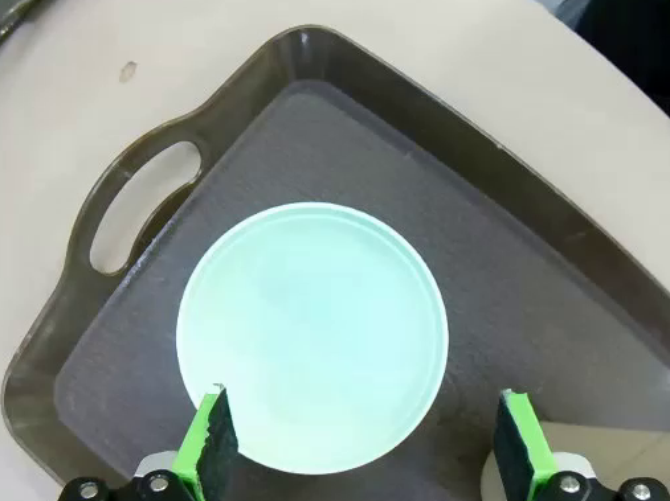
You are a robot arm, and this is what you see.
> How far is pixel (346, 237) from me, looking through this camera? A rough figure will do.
Roughly 20 centimeters from the viewpoint.
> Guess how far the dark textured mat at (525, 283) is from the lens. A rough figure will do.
About 26 centimeters from the camera.
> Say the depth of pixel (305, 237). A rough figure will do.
20 centimeters.
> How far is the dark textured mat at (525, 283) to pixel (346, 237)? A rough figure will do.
That's roughly 12 centimeters.
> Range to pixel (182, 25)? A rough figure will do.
About 28 centimeters.
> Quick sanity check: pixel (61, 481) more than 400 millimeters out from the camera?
no
